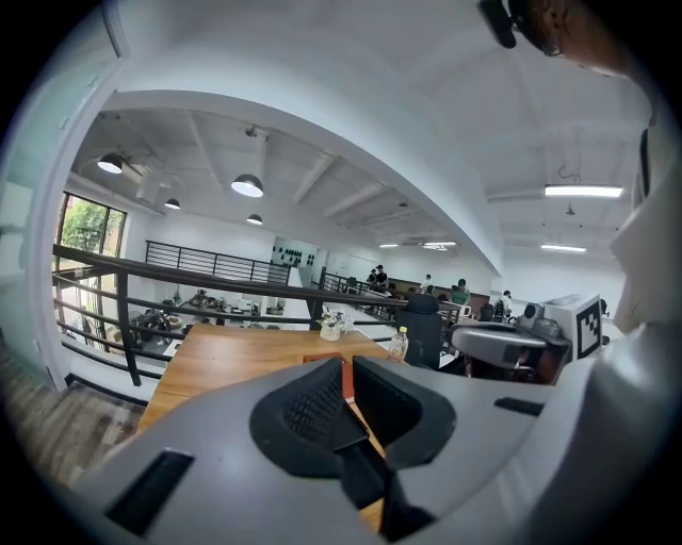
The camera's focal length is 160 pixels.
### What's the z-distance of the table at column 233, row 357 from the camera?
Maybe 499 millimetres.

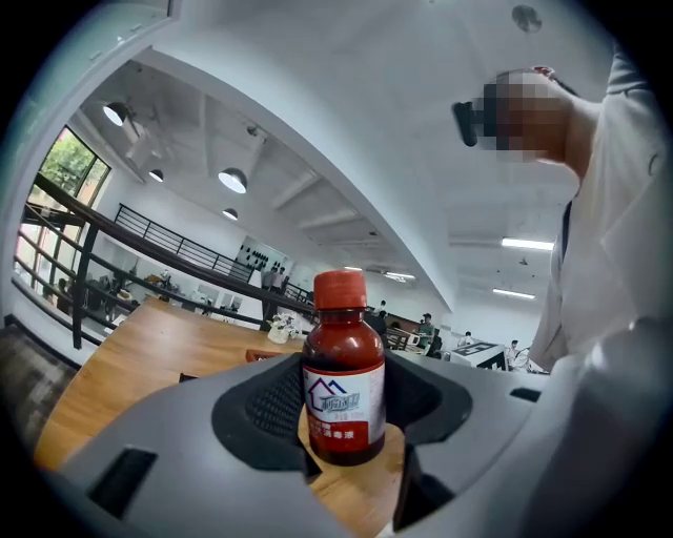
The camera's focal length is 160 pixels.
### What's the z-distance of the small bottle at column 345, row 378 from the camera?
Maybe 78 millimetres.

